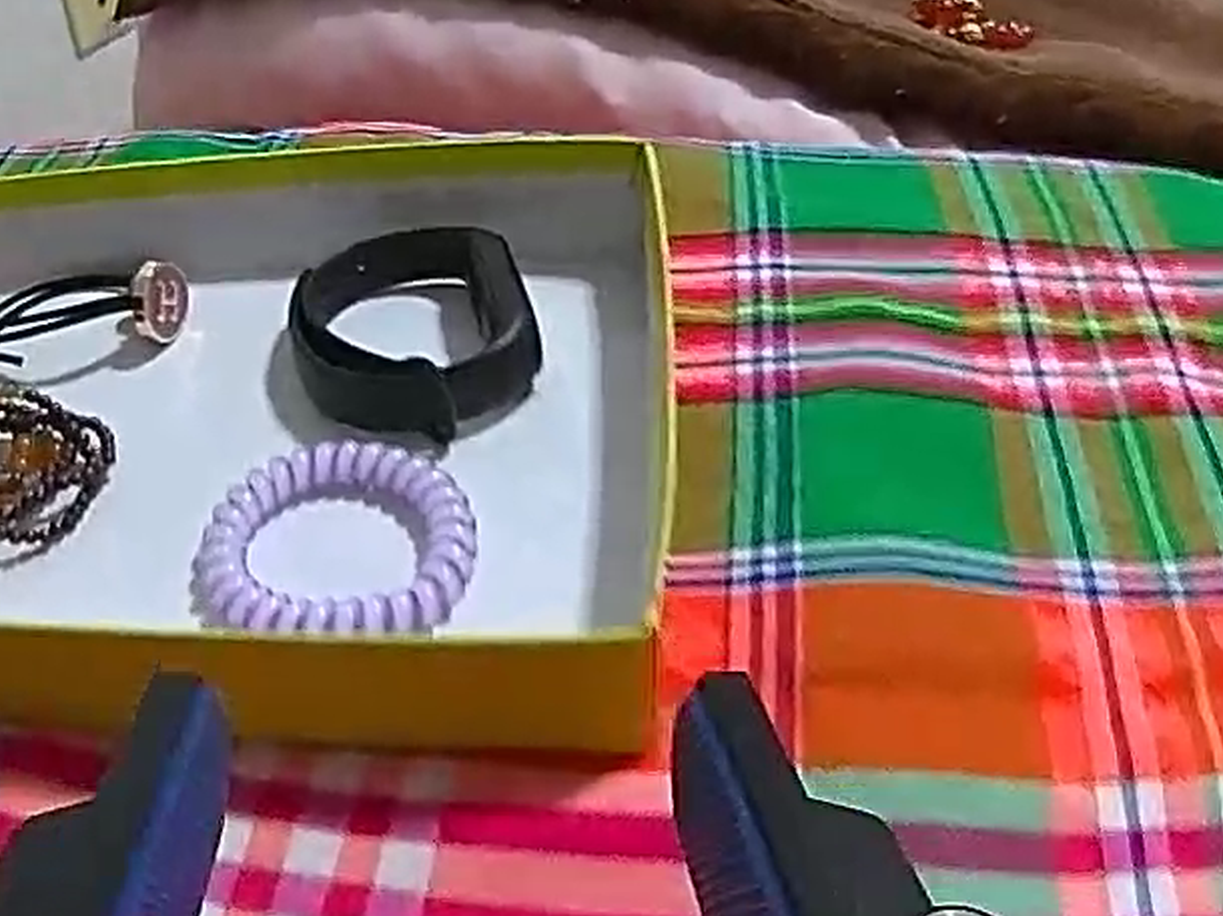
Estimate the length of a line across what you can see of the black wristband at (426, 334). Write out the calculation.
Physical span ≈ 5.1 cm
Opposite edges: (303, 378), (528, 298)
Span in the image = √((528 − 303)² + (378 − 298)²) = 239 px
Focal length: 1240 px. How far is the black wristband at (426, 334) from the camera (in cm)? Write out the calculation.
Depth = focal length × physical span ÷ span in the image = 1240 × 5.1 ÷ 239 = 26.5 cm
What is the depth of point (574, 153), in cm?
29.1
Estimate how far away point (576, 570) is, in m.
0.228
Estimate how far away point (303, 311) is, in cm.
27.8
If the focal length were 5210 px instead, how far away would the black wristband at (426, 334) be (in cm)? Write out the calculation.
Depth = focal length × physical span ÷ span in the image = 5210 × 5.1 ÷ 239 = 111.2 cm
